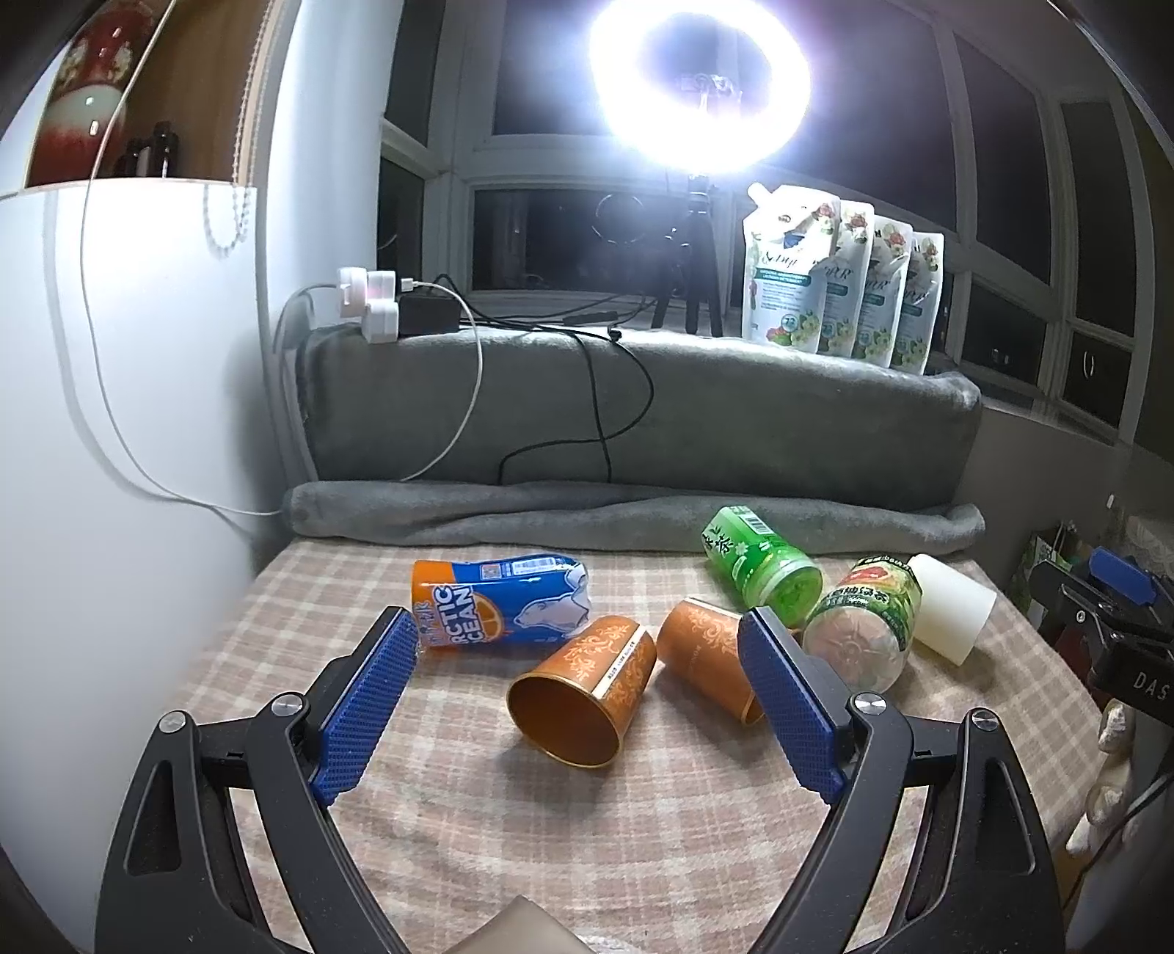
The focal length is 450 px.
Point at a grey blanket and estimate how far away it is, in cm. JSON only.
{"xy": [556, 514], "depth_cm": 43.8}
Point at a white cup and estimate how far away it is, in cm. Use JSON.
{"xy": [955, 604], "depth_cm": 27.0}
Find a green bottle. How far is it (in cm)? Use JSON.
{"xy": [772, 574], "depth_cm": 32.6}
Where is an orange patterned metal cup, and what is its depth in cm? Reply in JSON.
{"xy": [605, 693], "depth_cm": 21.8}
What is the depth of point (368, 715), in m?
0.080
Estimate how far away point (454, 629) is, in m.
0.291
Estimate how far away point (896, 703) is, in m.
0.256
